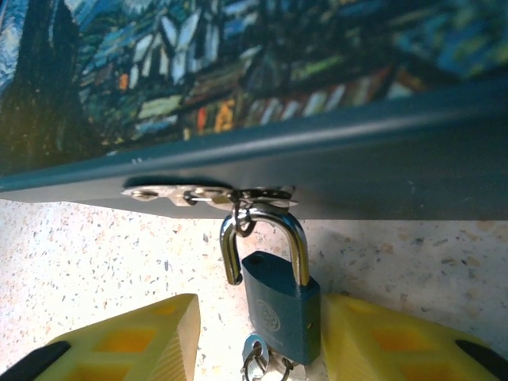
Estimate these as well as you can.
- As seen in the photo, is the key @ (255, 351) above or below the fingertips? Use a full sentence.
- The key @ (255, 351) appears below the fingertips in the photo.
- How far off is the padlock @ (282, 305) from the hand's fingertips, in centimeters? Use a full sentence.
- Measured at the fingertips, my distance to the padlock @ (282, 305) is 1.7 centimeters.
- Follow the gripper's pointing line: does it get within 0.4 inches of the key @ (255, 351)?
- no
